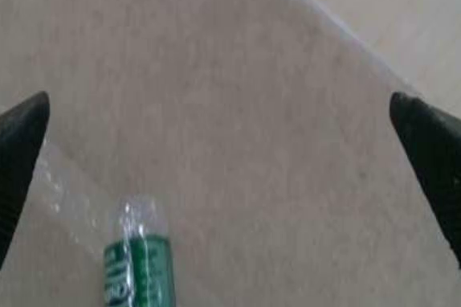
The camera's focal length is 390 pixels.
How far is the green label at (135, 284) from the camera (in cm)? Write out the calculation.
Real span ≈ 5.7 cm
Edge pixels: (105, 287), (173, 282)
Span in pixels = √((173 - 105)² + (287 - 282)²) = 68 px
Depth = focal length · real span / span in pixels = 390 · 5.7 / 68 = 32.7 cm
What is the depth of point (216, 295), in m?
0.383
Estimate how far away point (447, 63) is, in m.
0.579
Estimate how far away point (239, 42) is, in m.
0.555
